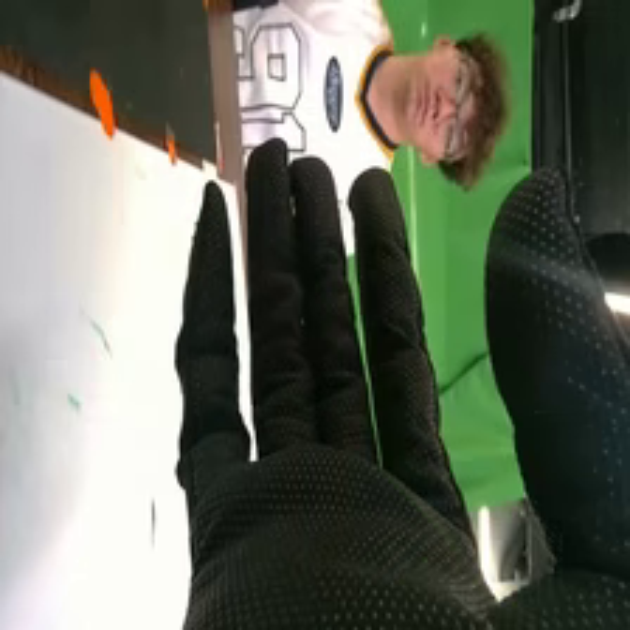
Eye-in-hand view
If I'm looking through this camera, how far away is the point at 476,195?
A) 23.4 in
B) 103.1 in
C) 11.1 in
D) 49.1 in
D
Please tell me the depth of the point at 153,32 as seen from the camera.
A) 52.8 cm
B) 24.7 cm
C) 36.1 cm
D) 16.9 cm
B
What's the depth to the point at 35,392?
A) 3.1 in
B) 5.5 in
B
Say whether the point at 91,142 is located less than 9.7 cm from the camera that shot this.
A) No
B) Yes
A
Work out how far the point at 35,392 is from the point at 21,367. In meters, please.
0.009 m
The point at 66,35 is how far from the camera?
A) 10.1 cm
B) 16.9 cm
B
